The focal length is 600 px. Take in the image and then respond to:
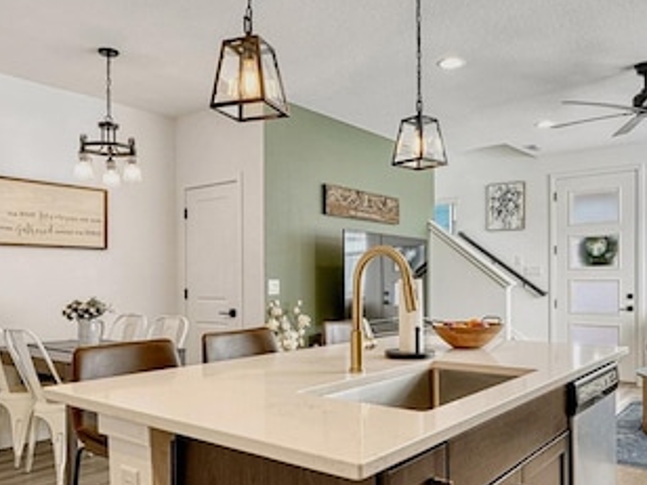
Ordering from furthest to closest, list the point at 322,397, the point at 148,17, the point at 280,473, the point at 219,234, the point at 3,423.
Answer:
the point at 219,234 > the point at 3,423 > the point at 148,17 > the point at 322,397 > the point at 280,473

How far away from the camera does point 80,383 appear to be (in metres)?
1.79

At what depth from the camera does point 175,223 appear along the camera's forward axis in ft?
17.9

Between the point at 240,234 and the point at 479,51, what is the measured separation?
2.29 metres

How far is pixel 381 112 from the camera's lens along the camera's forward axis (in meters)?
5.23

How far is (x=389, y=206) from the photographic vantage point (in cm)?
595

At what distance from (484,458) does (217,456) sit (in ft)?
2.00

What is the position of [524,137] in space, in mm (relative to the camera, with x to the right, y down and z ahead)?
(2058, -1062, 6038)

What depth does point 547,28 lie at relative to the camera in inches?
135

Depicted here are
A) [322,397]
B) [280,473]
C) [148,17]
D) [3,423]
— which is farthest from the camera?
[3,423]

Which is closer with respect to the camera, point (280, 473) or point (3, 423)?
point (280, 473)

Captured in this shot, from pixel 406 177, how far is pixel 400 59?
2350 mm

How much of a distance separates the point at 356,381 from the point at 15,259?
138 inches

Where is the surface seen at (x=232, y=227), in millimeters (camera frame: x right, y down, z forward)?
(-724, -111, 4961)

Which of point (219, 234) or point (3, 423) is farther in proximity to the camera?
point (219, 234)

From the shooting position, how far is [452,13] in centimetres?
327

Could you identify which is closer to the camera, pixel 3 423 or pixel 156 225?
pixel 3 423

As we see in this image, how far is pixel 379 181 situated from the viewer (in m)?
5.88

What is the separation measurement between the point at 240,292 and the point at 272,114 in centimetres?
319

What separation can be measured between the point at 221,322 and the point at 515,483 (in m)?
3.79

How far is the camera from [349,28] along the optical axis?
3.50 metres

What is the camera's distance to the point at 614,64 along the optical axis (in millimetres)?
3958

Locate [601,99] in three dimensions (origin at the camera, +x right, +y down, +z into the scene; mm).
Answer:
(2275, -1157, 4796)
